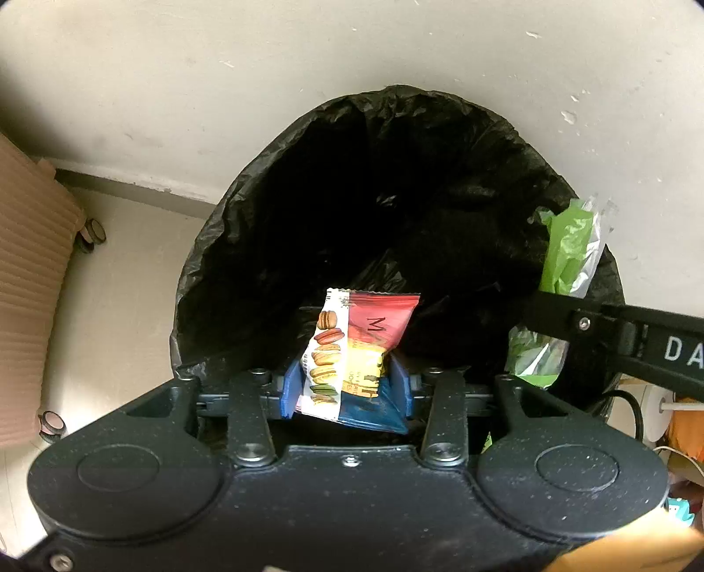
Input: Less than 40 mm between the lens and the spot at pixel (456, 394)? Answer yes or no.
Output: No
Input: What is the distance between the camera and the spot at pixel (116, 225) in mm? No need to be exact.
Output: 497 mm
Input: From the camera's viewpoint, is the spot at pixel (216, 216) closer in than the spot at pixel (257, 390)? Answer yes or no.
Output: No
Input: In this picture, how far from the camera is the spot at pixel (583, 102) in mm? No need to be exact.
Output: 154 mm
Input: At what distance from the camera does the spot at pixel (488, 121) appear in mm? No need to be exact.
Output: 186 mm
